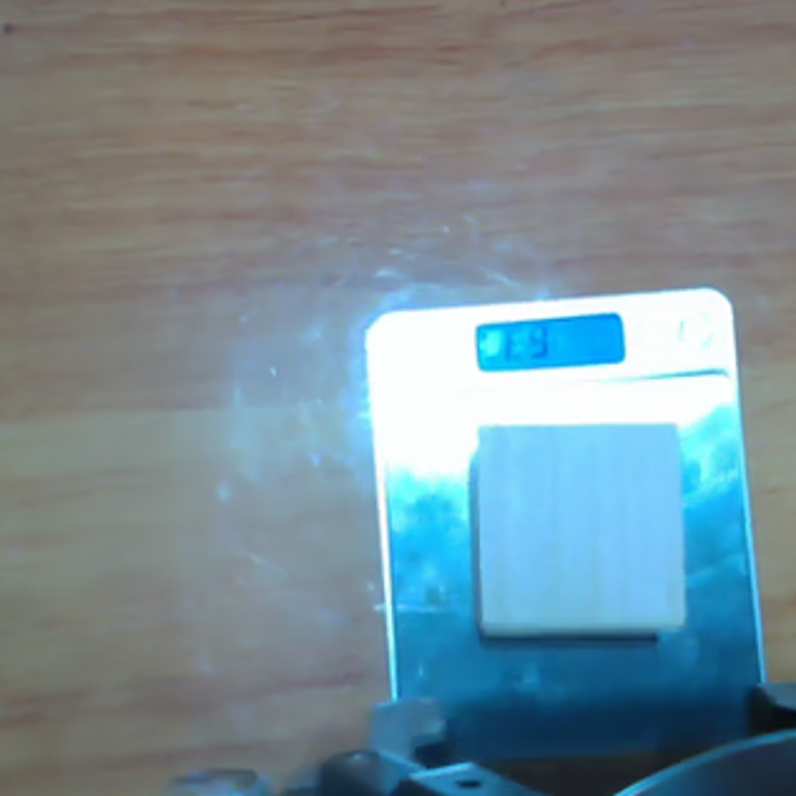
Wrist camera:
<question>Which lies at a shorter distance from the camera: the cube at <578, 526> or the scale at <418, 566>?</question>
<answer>The cube is closer to the camera.</answer>
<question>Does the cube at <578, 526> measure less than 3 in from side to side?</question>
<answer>Yes</answer>
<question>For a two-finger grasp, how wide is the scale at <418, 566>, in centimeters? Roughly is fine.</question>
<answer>About 10 cm across.</answer>
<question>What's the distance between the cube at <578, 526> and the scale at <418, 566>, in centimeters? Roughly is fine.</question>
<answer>7 cm</answer>
